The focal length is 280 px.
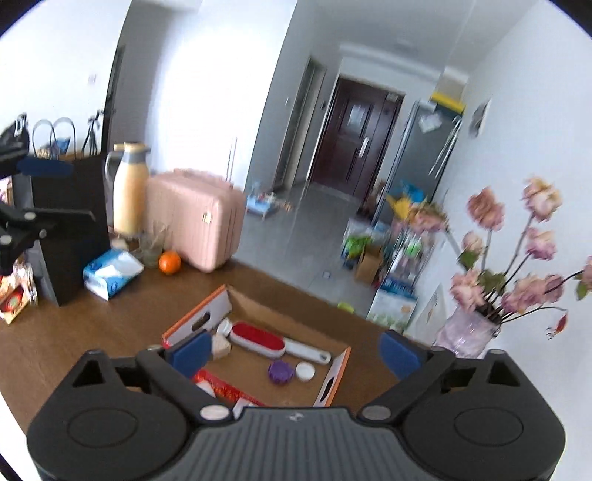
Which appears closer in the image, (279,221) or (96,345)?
(96,345)

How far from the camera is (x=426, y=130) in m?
2.46

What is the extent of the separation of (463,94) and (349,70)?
6.942ft

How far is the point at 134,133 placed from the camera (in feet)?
10.42

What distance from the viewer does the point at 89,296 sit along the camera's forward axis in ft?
1.84

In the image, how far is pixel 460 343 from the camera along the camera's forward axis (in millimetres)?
560

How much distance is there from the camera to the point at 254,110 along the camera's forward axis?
2551 mm

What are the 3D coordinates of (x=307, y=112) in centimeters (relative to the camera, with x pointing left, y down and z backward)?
(-13.6, -235.0, -370.4)

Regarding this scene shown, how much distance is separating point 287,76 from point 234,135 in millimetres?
946

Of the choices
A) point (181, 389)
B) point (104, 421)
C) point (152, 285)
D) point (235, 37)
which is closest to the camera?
point (104, 421)

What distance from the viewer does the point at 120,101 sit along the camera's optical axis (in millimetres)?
3007

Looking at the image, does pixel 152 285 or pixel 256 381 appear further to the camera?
pixel 152 285

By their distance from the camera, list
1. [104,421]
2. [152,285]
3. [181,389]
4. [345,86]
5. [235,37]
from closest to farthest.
[104,421] → [181,389] → [152,285] → [235,37] → [345,86]

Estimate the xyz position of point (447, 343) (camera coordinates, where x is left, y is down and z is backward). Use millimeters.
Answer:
(-368, 189, -592)

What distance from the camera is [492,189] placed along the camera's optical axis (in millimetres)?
1159

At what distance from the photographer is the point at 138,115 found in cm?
302.3

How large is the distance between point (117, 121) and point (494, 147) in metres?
4.75

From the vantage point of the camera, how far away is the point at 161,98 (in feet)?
9.21

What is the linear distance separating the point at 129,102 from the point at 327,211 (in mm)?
3495

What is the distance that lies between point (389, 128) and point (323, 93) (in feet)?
4.08

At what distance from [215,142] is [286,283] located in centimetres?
265.4

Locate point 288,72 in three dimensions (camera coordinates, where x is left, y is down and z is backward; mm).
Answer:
(109, -2232, -2575)

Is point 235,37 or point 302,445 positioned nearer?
point 302,445
